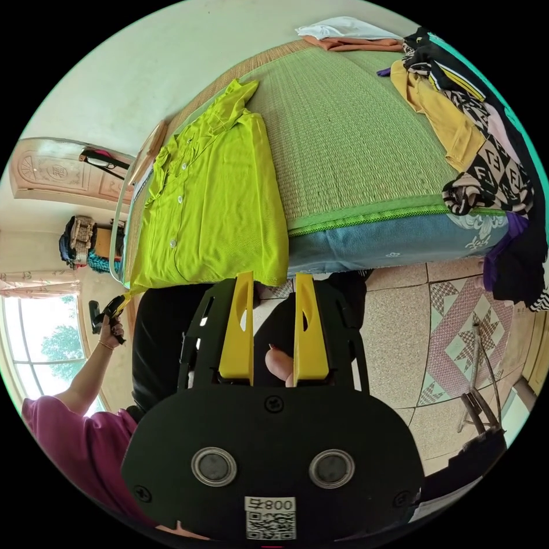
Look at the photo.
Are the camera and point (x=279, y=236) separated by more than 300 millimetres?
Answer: nope
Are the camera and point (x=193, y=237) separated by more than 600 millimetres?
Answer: nope
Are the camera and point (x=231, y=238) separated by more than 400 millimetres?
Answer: nope
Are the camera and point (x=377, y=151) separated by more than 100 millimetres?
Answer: yep
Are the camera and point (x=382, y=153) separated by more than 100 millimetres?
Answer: yep
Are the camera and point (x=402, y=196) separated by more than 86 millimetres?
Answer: yep
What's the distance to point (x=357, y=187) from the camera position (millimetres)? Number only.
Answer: 170
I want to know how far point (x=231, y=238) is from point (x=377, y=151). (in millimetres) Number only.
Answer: 256
